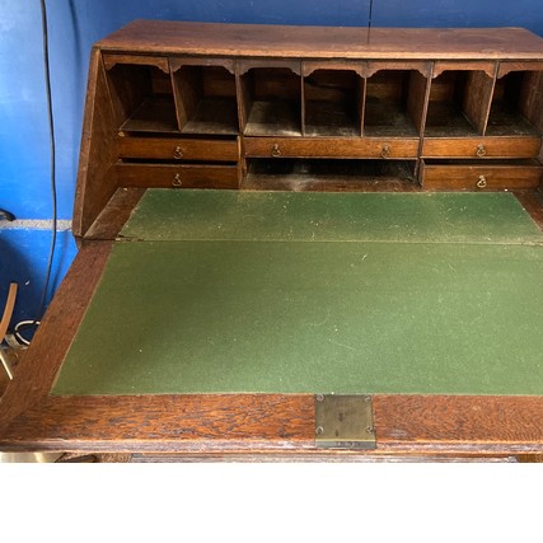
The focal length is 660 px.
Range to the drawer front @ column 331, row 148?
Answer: Estimated at 112.6 cm.
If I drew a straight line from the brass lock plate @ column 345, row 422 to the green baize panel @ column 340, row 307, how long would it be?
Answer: roughly 17.8 cm
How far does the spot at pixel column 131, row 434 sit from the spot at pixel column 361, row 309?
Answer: Estimated: 33.8 cm.
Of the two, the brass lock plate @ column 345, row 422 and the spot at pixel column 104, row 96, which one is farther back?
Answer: It's the spot at pixel column 104, row 96.
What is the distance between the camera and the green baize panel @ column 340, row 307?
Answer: It's 91.6 cm away.
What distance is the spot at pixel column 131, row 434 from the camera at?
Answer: Maybe 77.6 cm.
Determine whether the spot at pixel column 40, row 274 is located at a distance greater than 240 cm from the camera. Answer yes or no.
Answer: No.
